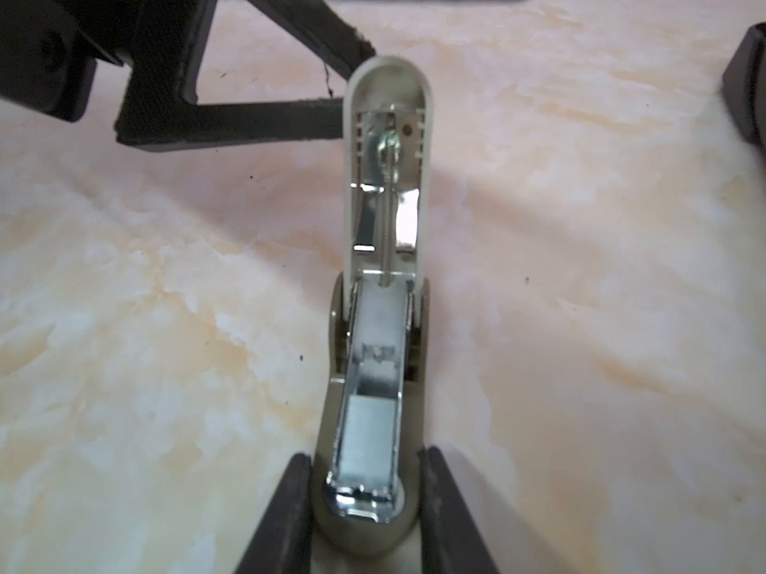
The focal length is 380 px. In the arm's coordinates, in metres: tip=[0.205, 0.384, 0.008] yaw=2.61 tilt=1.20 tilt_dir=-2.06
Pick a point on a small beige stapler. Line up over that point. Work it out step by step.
Small beige stapler: at (376, 340)
Where the gripper would land: (357, 474)
Error right in the picture ~ 0.006 m
Error up in the picture ~ 0.027 m
Picture right, in the arm's axes = (cos(yaw), sin(yaw)) = (cos(2.61), sin(2.61)) = (-0.862, 0.507)
Picture up, in the arm's axes = (-sin(yaw), cos(yaw)) = (-0.507, -0.862)
Move = error right * picture right + error up * picture up = 0.006 * (-0.862, 0.507) + 0.027 * (-0.507, -0.862) = (-0.019, -0.020) m
Goal = tip + move = (0.205, 0.384) + (-0.019, -0.020) = (0.186, 0.364) m
Length of the move = sqrt((-0.019)**2 + (-0.020)**2) = 0.028 m
Lined up before the move (within 0.02 m)? 0.028 >= 0.02, so no
